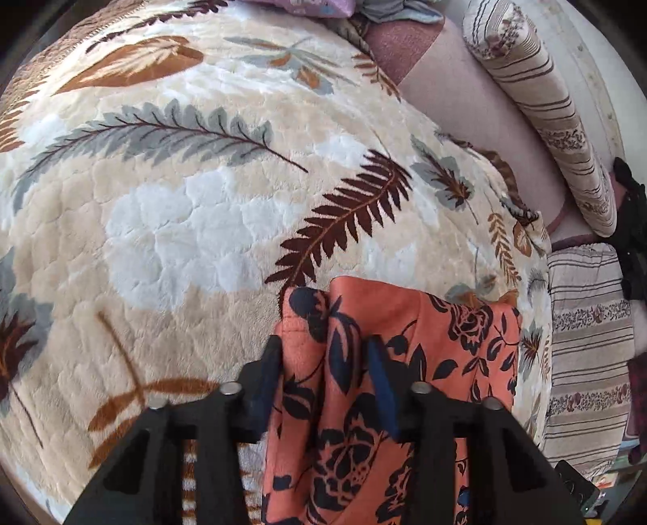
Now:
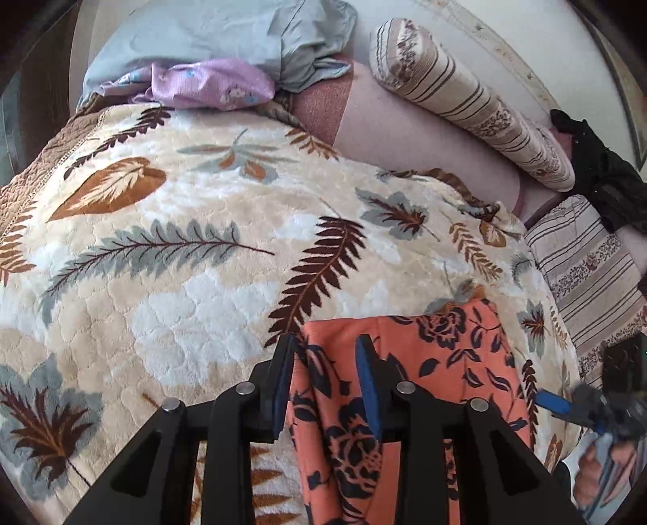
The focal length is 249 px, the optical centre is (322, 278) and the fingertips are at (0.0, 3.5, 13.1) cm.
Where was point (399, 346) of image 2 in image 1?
[429, 336]
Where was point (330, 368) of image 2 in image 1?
[358, 349]
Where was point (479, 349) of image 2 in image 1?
[491, 363]
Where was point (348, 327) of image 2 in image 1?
[390, 297]
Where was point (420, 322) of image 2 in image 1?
[454, 312]
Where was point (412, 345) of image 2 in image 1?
[439, 338]
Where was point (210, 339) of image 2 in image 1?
[199, 256]
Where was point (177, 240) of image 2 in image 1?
[194, 126]
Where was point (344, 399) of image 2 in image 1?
[356, 392]
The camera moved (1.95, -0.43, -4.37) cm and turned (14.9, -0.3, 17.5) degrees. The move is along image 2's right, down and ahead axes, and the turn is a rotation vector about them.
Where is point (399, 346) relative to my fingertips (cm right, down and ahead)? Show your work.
Same point in image 1: (429, 336)
Lens distortion: small
With the camera's turn undone = (429, 336) rotated by (-14.9, 0.3, -17.5) degrees = (463, 369)
Disparity in x = 463 - 399 = 64 px
Pixels from centre = 463 - 322 = 141 px
Depth = (focal length * move right - pixels from centre * move ahead) / disparity = (249 * 1.95 - 141 * (-4.37)) / 64 = (485.55 - (-616.17)) / 64 = 1101.72 / 64 = 17.2 cm
Right of the camera: about 5.6 cm
Down from the camera: about 5.1 cm
From the fingertips = (right, down, depth) - fingertips = (5.6, 5.1, 17.2) - (0.0, 3.5, 13.1) = (5.6, 1.6, 4.1) cm
Is that point where the fingertips would close? no
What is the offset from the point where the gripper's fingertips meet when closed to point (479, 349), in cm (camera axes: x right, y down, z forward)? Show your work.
Same point in image 1: (491, 363)
Lens distortion: too large to triangulate
Estimated depth: about 19.7 cm
Right of the camera: about 15.1 cm
Down from the camera: about 6.9 cm
From the fingertips = (right, down, depth) - fingertips = (15.1, 6.9, 19.7) - (0.0, 3.5, 13.1) = (15.1, 3.4, 6.6) cm
Is that point where the fingertips would close? no
